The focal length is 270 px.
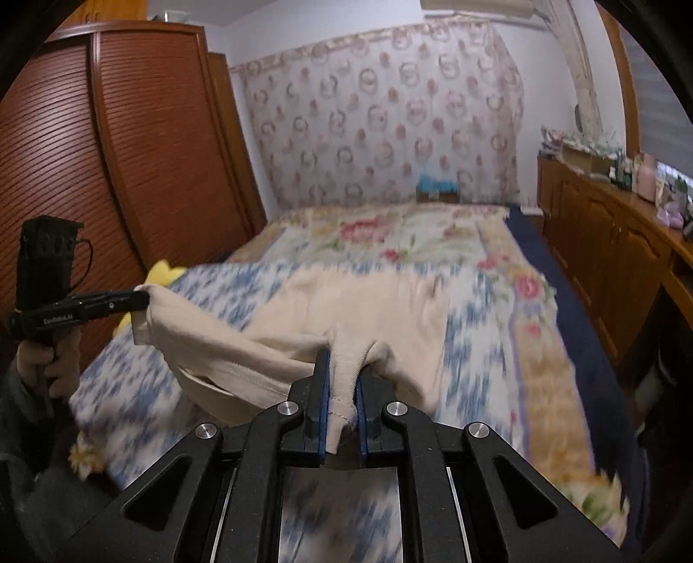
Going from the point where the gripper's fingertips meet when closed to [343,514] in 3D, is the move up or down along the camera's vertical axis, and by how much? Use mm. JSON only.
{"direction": "down", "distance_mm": 144}

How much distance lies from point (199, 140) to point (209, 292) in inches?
41.05

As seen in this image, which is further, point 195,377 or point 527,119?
point 527,119

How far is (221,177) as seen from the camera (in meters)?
1.262

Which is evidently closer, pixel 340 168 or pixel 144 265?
pixel 144 265

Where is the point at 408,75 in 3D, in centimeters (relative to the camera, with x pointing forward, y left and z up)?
(146.7, -51.2, 156.4)

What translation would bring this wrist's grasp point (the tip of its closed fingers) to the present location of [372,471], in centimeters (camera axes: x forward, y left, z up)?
(5.6, -2.7, -11.8)

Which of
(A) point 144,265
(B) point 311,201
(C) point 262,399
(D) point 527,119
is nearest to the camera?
(C) point 262,399

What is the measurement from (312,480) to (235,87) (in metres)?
2.700

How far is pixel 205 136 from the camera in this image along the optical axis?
3.594ft

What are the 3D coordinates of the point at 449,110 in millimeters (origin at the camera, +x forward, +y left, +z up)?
(1538, -817, 1307)

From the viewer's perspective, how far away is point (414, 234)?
1155 mm

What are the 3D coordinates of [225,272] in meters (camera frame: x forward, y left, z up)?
(0.560, 0.252, 0.034)

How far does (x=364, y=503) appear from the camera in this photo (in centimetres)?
16.2

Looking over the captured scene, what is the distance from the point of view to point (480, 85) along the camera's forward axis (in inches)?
51.75

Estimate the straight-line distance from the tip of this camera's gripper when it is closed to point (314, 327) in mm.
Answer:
197

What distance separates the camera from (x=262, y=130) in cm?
199.7

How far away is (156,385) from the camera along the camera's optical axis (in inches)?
11.96

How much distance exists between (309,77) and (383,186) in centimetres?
112.1

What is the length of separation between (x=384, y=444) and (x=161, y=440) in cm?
30.8

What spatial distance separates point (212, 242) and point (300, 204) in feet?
4.127

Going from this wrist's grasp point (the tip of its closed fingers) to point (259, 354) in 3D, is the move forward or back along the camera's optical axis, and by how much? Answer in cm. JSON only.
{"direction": "forward", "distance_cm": 2.5}

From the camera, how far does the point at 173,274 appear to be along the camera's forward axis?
2.542 ft

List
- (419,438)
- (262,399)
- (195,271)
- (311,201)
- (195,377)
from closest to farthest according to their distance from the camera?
(419,438) → (262,399) → (195,377) → (195,271) → (311,201)

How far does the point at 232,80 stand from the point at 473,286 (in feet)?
8.586

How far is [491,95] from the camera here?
1.323 meters

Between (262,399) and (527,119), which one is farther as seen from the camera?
(527,119)
